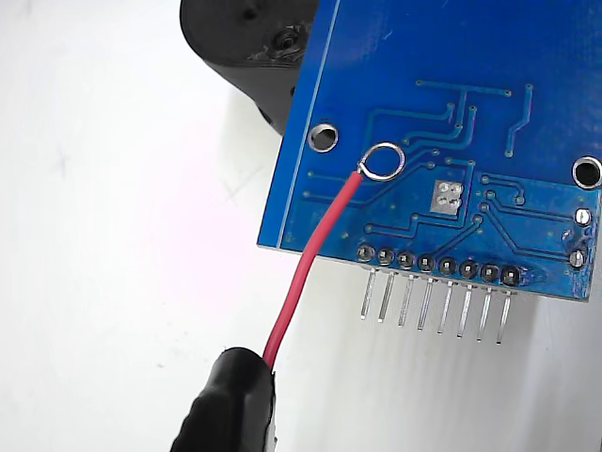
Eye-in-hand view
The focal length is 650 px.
### Say the depth of the surface at (291, 58). [cm] Digits only.
19.0

### The surface at (8, 93) and the surface at (233, 58): which of them is farther from the lens?
surface at (8, 93)

### In terms of depth, which comes first from the camera: the surface at (531, 409) or the surface at (26, 227)?
surface at (531, 409)

### Is distance camera to the surface at (423, 237) smaller than 40cm?
Yes.

### How far does the surface at (317, 108) lie from the point of view of this shot (cm)? Digits only.
17.8

